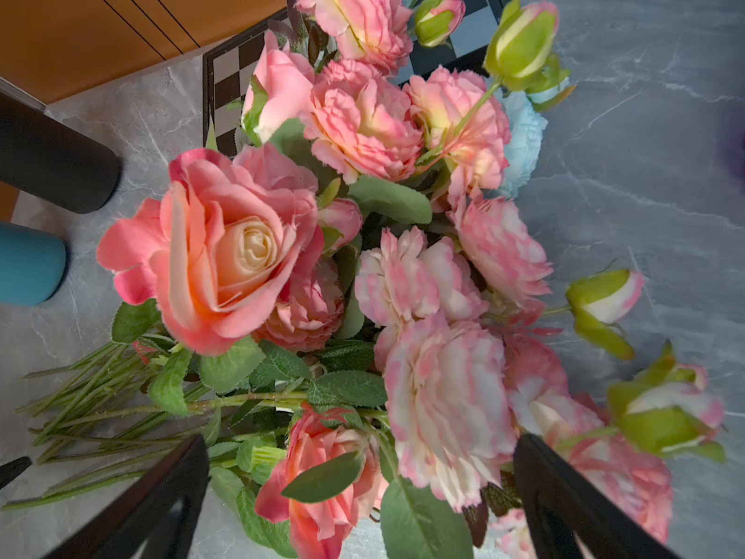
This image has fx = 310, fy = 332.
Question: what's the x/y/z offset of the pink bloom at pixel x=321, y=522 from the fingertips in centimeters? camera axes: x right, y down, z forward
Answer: [-2.1, 7.5, 7.4]

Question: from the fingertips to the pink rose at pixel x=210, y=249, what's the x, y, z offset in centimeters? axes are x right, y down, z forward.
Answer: [-5.3, -5.8, 1.4]

